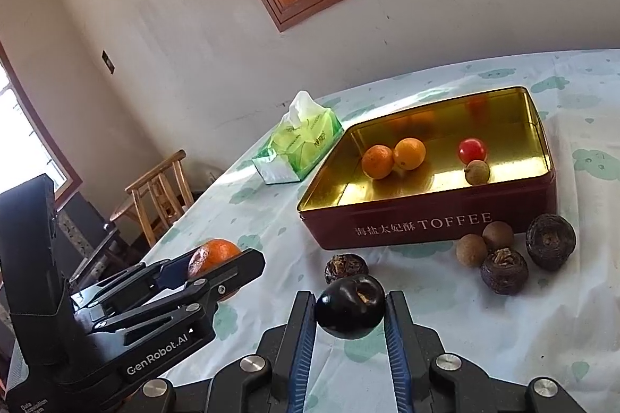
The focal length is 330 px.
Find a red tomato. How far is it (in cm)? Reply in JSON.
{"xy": [471, 149], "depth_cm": 31.0}
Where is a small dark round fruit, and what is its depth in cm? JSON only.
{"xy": [551, 238], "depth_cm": 19.4}
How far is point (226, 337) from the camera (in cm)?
29.8
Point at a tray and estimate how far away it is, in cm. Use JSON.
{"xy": [430, 203], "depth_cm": 24.7}
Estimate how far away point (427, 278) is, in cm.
24.8
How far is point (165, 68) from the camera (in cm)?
143.3
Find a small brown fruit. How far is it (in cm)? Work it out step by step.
Pixel: (471, 250)
Endpoints: (472, 234), (472, 267)
Span in pixels = 267 - 234 = 33 px
Real span ≈ 2.4 cm
Depth = focal length · real span / span in pixels = 330 · 2.4 / 33 = 24.0 cm
